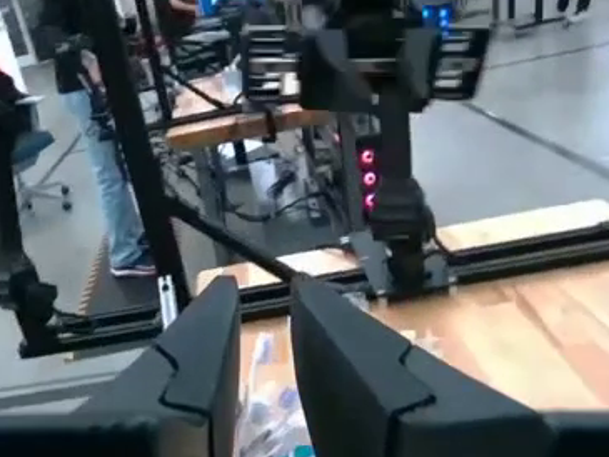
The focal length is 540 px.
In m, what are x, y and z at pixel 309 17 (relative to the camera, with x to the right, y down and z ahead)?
(0.003, -0.169, 0.432)

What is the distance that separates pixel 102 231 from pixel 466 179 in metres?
2.178

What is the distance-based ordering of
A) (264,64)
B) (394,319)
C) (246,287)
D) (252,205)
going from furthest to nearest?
(252,205) > (246,287) > (394,319) > (264,64)

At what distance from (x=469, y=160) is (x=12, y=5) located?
168.66 inches

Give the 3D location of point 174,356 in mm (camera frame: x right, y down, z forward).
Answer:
(-17, 17, 69)

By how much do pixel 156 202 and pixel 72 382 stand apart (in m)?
1.586

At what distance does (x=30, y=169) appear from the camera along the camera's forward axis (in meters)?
4.076

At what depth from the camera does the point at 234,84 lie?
7.746 feet

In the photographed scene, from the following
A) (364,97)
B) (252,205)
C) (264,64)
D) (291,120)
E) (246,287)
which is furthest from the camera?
(252,205)

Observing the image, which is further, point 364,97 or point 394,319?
point 394,319

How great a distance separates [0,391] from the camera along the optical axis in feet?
6.678

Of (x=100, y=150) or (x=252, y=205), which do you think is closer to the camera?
(x=100, y=150)

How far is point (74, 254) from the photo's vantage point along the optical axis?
304.3 cm

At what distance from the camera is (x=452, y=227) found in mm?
1044

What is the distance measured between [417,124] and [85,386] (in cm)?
308.2

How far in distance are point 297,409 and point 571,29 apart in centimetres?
642.2

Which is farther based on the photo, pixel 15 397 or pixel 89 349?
pixel 15 397

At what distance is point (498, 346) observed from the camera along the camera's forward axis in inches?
29.53

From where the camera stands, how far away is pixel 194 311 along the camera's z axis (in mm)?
86

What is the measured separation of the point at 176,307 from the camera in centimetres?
80.0

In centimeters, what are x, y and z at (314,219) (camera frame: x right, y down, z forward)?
(3.6, -4.5, 256.9)

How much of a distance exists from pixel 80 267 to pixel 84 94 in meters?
1.217

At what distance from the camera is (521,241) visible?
3.107 feet
